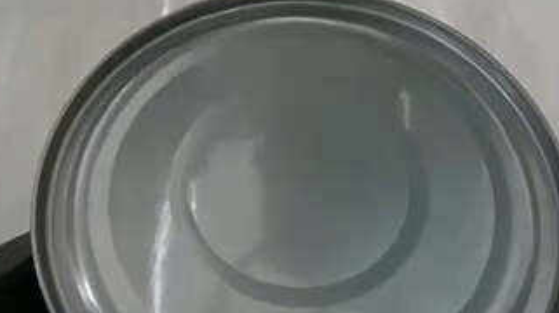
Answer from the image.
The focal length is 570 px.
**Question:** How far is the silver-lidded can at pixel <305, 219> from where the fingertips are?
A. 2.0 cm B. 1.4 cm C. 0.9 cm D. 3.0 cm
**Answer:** D.

